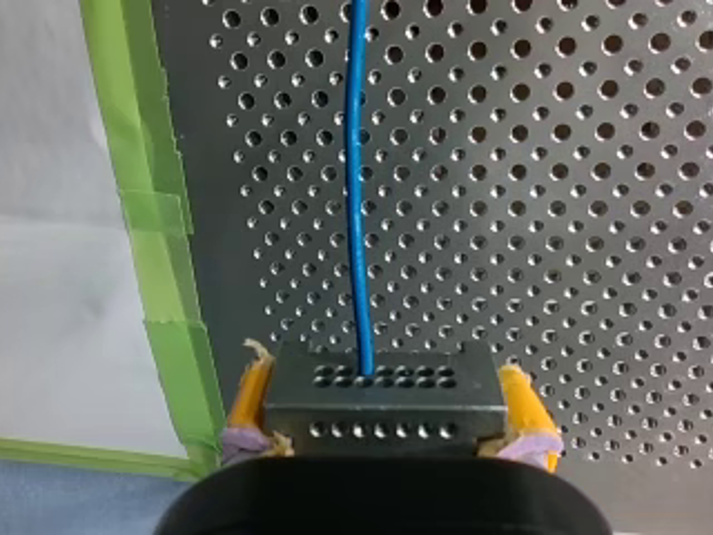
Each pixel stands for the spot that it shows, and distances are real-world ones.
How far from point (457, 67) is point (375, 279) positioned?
0.126 metres

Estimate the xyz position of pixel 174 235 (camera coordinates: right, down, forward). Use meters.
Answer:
(-0.106, -0.019, 0.398)

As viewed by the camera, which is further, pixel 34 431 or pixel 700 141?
pixel 34 431

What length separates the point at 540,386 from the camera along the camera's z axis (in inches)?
15.41

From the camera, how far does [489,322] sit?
1.244ft

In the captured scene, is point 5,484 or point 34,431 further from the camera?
point 5,484

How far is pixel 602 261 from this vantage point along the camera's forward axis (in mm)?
342

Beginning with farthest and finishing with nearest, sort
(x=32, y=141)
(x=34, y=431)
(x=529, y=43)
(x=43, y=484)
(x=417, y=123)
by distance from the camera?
(x=43, y=484) > (x=34, y=431) > (x=32, y=141) > (x=417, y=123) > (x=529, y=43)

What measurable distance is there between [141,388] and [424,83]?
0.952 feet

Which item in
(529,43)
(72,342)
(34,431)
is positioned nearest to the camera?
(529,43)

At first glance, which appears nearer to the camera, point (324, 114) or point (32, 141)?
point (324, 114)

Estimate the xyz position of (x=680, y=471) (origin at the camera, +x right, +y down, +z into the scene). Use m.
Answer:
(0.195, 0.122, 0.395)

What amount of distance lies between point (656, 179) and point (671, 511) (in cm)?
22.4

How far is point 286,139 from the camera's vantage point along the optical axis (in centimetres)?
35.4

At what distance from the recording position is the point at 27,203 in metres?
0.414

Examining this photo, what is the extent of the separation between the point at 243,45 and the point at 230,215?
94 millimetres

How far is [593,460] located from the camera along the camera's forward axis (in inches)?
16.02

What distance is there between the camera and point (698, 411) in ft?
1.218

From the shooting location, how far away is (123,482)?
0.582 meters

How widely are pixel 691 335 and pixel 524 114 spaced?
14.9cm

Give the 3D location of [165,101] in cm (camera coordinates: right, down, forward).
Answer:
(-9.9, -8.6, 35.6)

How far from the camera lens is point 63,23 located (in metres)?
0.351

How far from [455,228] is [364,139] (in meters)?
0.067
